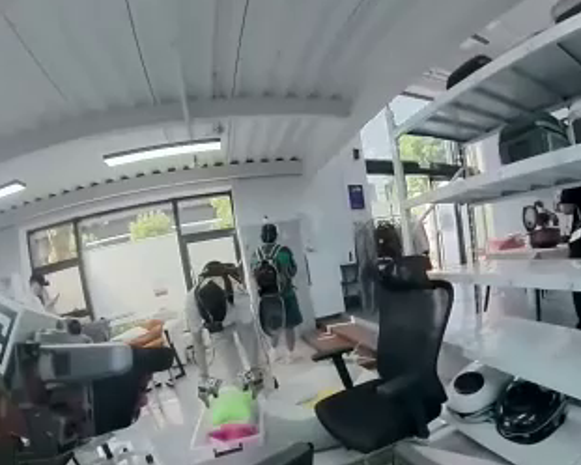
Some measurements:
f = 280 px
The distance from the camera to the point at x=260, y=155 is 471 centimetres.
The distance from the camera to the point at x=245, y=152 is 449 centimetres.
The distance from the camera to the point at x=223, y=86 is 267 centimetres.
